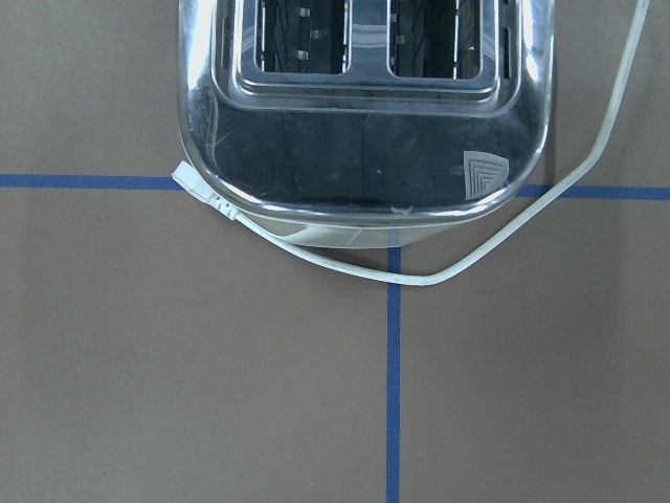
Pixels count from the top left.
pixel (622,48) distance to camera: 38.7 centimeters
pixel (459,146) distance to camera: 19.4 centimeters
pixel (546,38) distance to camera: 20.0 centimeters
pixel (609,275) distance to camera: 37.8 centimeters
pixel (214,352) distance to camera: 36.9 centimeters
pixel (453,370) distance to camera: 37.2 centimeters
